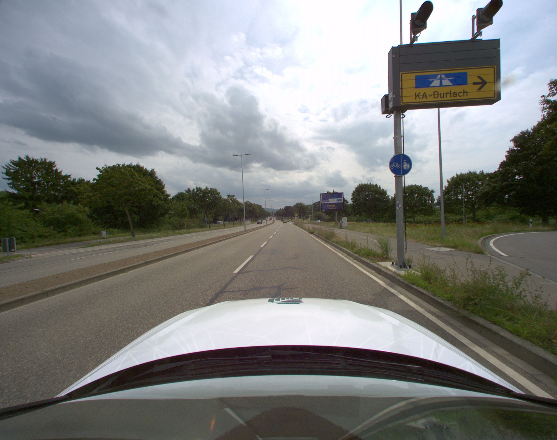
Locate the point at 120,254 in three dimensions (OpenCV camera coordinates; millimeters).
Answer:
(-8131, 1770, 10466)

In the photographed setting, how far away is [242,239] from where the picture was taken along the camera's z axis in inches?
656

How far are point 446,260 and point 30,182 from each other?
66535 mm

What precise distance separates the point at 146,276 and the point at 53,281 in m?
1.84

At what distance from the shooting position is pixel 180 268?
6748mm

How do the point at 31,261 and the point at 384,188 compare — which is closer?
the point at 31,261

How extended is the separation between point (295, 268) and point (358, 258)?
2.71m

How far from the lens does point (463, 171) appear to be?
47.4 m

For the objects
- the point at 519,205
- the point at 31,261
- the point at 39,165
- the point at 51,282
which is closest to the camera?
the point at 51,282

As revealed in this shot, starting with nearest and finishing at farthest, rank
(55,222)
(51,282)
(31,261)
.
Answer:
(51,282) → (31,261) → (55,222)

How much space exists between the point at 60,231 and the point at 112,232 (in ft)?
18.4

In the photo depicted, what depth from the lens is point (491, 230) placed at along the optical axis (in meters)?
18.7

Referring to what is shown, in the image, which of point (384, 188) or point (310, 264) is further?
point (384, 188)

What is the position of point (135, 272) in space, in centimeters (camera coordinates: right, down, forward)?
(-444, 161, 628)

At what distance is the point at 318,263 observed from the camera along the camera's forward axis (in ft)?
23.4

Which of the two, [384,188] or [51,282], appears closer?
[51,282]

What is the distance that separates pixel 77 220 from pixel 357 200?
2323 inches

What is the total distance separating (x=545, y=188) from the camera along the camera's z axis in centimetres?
2795

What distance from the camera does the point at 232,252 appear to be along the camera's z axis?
32.4ft

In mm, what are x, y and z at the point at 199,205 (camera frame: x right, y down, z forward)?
(-18912, -3020, 47843)

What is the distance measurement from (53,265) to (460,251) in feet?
55.1

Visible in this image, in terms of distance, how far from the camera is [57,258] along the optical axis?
33.4 feet

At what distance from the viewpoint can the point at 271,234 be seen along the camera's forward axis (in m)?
21.1
